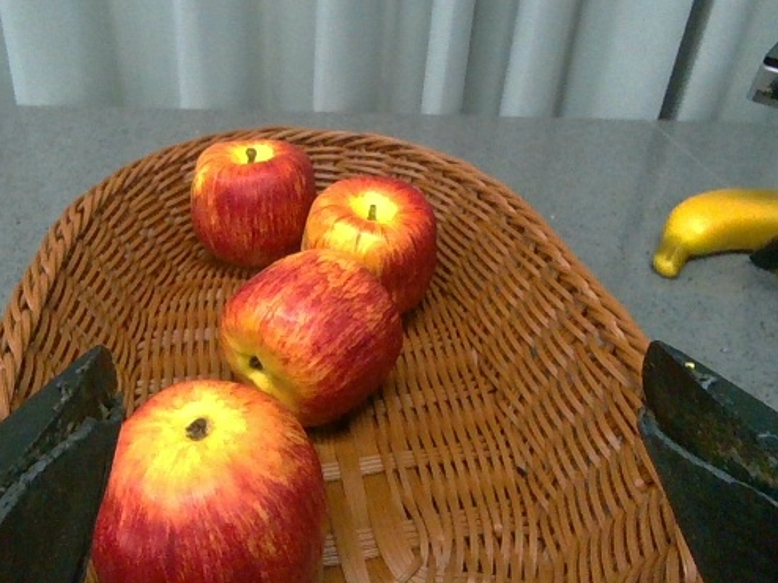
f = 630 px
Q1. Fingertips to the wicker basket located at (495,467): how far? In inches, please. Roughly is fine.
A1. 7

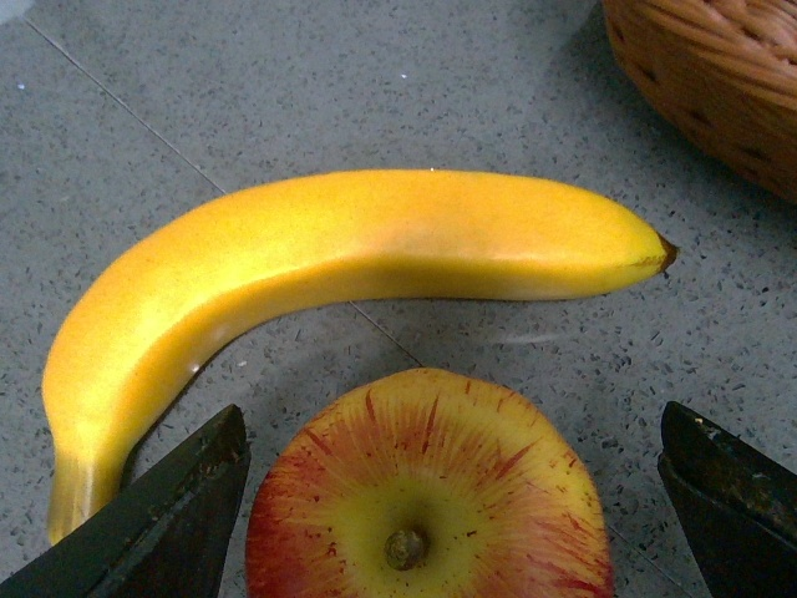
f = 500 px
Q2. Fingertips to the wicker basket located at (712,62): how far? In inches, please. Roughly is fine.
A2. 5

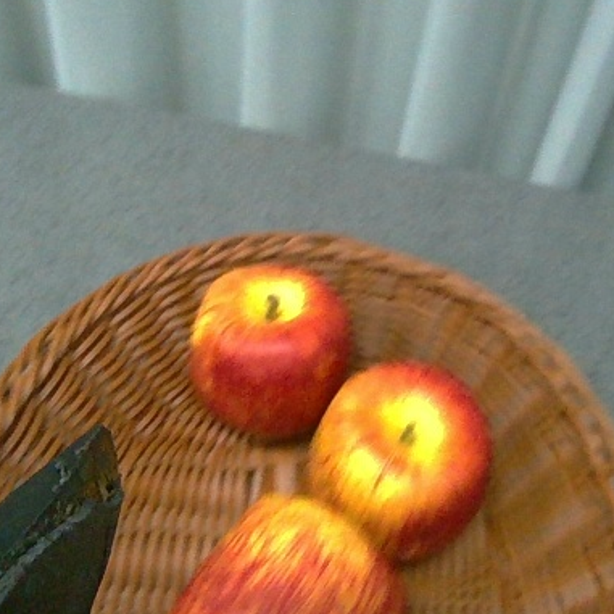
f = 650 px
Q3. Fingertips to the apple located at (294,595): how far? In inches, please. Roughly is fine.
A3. 4

